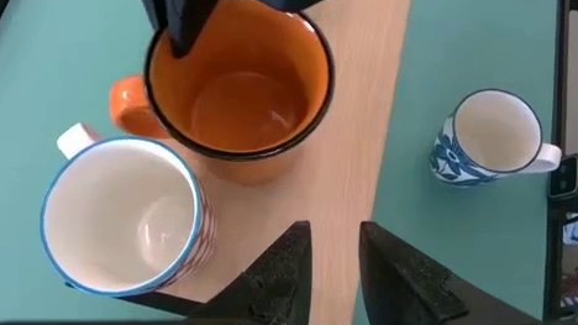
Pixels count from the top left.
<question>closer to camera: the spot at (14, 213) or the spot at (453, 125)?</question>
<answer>The spot at (453, 125)</answer>
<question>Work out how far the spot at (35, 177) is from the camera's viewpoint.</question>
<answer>About 47.4 cm</answer>
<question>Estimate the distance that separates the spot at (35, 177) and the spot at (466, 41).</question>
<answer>About 55.7 cm</answer>
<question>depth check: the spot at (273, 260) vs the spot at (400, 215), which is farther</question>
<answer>The spot at (400, 215)</answer>
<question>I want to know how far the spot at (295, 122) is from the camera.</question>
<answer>About 28.5 cm</answer>
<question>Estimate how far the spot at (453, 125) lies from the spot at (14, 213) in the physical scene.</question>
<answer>About 48.8 cm</answer>
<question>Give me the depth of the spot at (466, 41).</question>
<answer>About 51.1 cm</answer>
